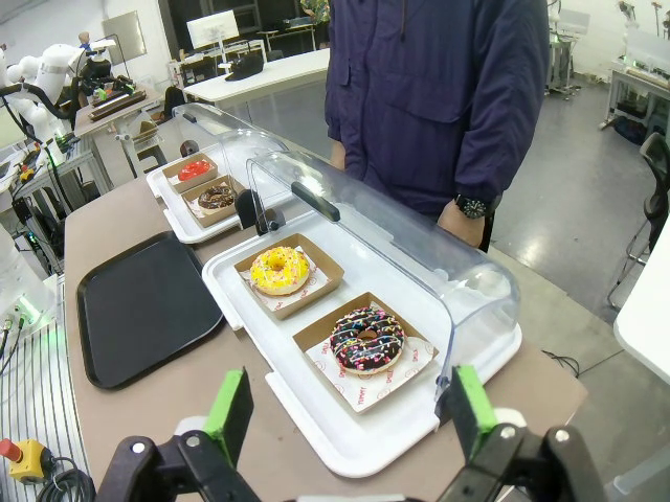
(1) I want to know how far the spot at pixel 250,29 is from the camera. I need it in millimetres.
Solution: Its depth is about 4413 mm.
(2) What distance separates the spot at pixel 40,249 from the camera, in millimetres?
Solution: It's roughly 2142 mm from the lens.
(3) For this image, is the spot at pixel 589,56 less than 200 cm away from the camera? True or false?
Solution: false
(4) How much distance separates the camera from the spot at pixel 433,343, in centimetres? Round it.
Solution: It's about 46 cm away.
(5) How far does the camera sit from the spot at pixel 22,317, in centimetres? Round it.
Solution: 80 cm from the camera.
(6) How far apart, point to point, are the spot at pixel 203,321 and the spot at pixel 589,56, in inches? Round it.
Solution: Looks like 199 in.
